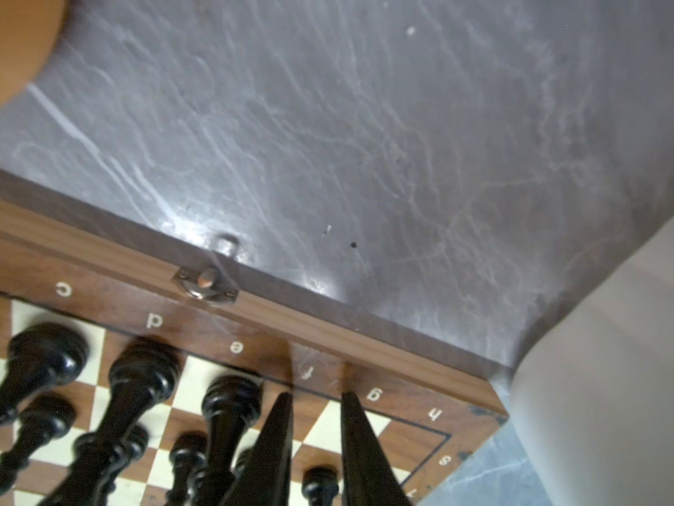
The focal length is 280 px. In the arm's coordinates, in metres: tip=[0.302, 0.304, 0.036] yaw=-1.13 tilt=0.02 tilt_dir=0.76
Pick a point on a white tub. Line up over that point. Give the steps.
White tub: pixel (643, 350)
Spot straight below the gripper: (313, 391)
Error right in the image ≈ 0.090 m
Error up in the image ≈ 0.029 m
Image right, in the arm's axes = (cos(yaw), sin(yaw)) = (cos(-1.13), sin(-1.13)) = (0.427, -0.904)
Image up, in the arm's axes = (-sin(yaw), cos(yaw)) = (0.904, 0.427)
Move = error right × image right + error up × image up = 0.090 × (0.427, -0.904) + 0.029 × (0.904, 0.427) = (0.065, -0.069) m
Goal = tip + move = (0.302, 0.304) + (0.065, -0.069) = (0.367, 0.235) m
Length of the move = √(0.065² + (-0.069)²) = 0.095 m
Lined up before moving (within 0.02 m)? 0.095 ≥ 0.02, so no
